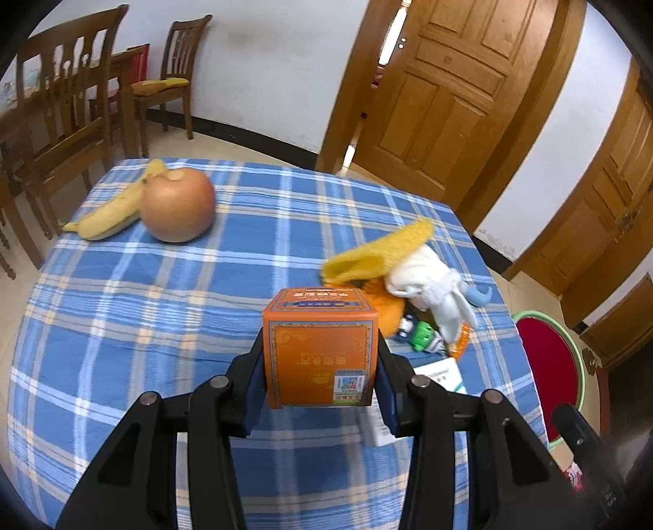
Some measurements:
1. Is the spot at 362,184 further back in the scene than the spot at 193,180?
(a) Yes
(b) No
(a)
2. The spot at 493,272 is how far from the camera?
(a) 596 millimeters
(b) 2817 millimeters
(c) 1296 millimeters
(c)
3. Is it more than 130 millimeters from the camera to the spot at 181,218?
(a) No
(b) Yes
(b)
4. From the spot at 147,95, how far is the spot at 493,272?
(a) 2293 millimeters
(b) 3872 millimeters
(a)
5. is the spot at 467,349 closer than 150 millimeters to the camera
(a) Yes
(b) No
(b)
